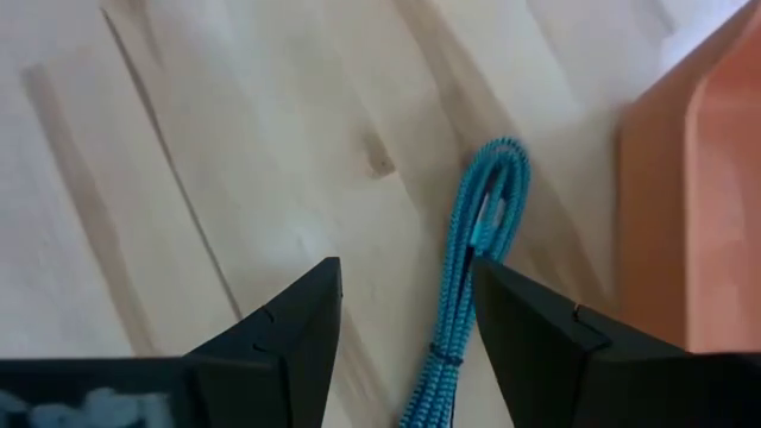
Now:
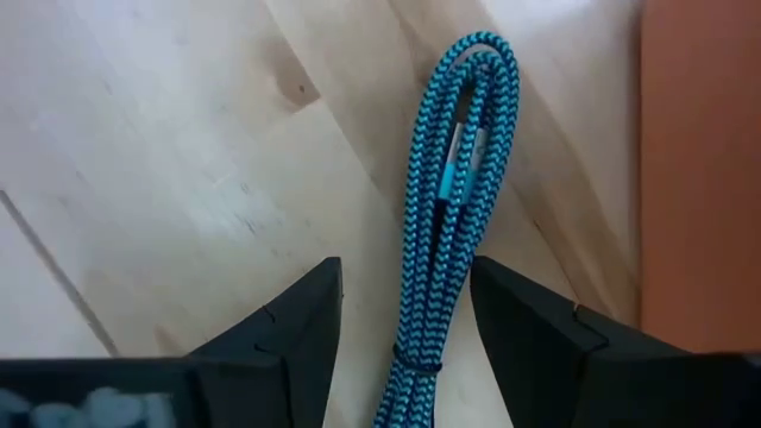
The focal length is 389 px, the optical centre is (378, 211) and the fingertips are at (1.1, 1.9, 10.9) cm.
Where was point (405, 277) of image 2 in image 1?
[442, 295]
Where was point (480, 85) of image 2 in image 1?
[502, 171]
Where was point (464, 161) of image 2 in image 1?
[489, 219]
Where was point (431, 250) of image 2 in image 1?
[461, 278]
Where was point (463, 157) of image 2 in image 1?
[488, 217]
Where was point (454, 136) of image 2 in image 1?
[484, 202]
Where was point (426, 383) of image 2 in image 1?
[450, 370]
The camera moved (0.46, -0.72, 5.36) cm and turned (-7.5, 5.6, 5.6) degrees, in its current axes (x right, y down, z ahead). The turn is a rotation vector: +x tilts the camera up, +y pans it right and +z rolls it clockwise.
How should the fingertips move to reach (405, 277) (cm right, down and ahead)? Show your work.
In image 1: (442, 295)
Lens distortion: small
Corrected for the turn = (442, 295) rotated by (7.5, -5.6, -5.6) degrees = (408, 238)
Parallax in y = 238 - 277 = -39 px
Pixels from centre = 238 - 211 = 27 px
Depth = (focal length · move down - pixels from centre · move ahead) / parallax = (389 · (-0.72) - 27 · 5.36) / (-39) = (-280.08 - 144.72) / (-39) = -424.8 / (-39) = 10.9 cm
Right of the camera = (x - centre x) · depth / focal length = (405 - 378) · 10.9 / 389 = 0.8 cm
Down from the camera = (y - centre y) · depth / focal length = (277 - 211) · 10.9 / 389 = 1.8 cm
Offset = (right, down, depth) - fingertips = (0.8, 1.8, 10.9) - (1.1, 1.9, 10.9) = (-0.3, -0.1, 0.0) cm
Between the fingers? yes
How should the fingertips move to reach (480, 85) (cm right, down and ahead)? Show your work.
In image 1: (502, 171)
Lens distortion: small
Corrected for the turn = (502, 171) rotated by (7.5, -5.6, -5.6) degrees = (457, 110)
Parallax in y = 110 - 85 = 25 px
Pixels from centre = 110 - 211 = -101 px
Depth = (focal length · move down - pixels from centre · move ahead) / parallax = (389 · (-0.72) - (-101) · 5.36) / 25 = (-280.08 - (-541.36)) / 25 = 261.28 / 25 = 10.5 cm
Right of the camera = (x - centre x) · depth / focal length = (480 - 378) · 10.5 / 389 = 2.8 cm
Down from the camera = (y - centre y) · depth / focal length = (85 - 211) · 10.5 / 389 = -3.4 cm
Offset = (right, down, depth) - fingertips = (2.8, -3.4, 10.5) - (1.1, 1.9, 10.9) = (1.7, -5.3, -0.4) cm
Between the fingers? no
